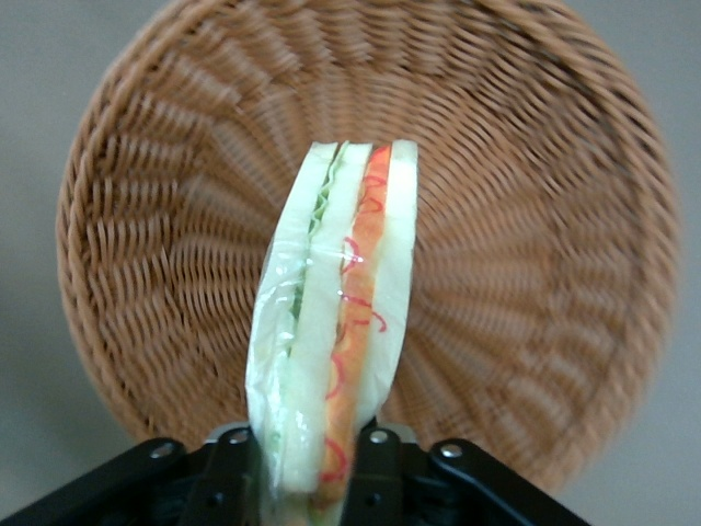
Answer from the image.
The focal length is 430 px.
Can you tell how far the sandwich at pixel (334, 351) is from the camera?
~12 cm
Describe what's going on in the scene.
A black two-jaw gripper is at the bottom of the frame with a plastic-wrapped sandwich between its jaws. Behind it is a round brown wicker basket on a plain grey surface.
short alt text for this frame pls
Wrapped item above a round woven tray
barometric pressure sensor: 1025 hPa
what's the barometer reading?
1025 hPa
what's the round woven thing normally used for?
It's normally used for holding or serving things like bread or fruit.
